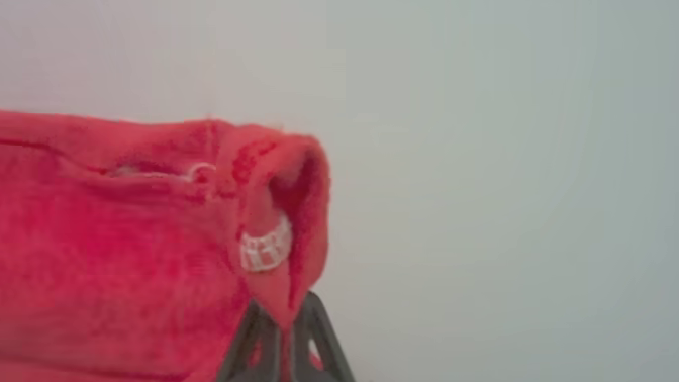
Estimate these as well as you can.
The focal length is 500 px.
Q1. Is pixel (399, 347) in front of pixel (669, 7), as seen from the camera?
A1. nope

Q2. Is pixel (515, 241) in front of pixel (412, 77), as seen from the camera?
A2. nope

